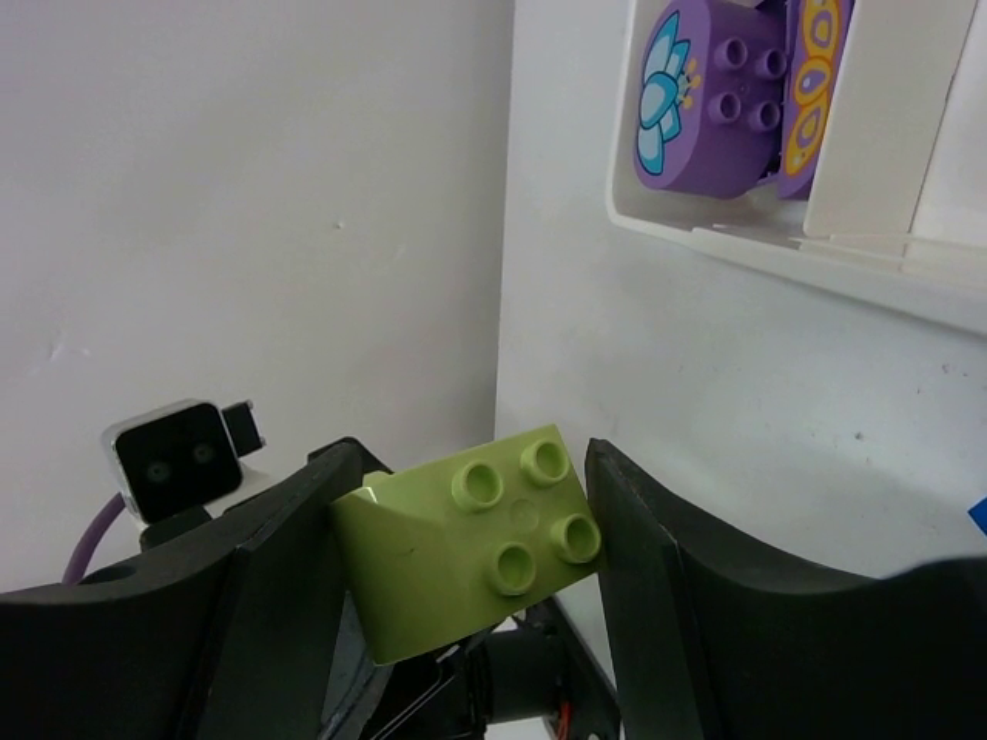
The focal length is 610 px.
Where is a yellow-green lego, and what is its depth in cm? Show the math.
Position in the image: (460, 540)
Edges: (349, 578), (586, 506)
Apparent span = sqrt((586 - 349)^2 + (578 - 506)^2) = 248 px
True span ≈ 4.9 cm
Depth = focal length * true span / apparent span = 610 * 4.9 / 248 = 12.1 cm
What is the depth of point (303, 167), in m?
0.61
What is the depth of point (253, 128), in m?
0.59
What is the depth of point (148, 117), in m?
0.57
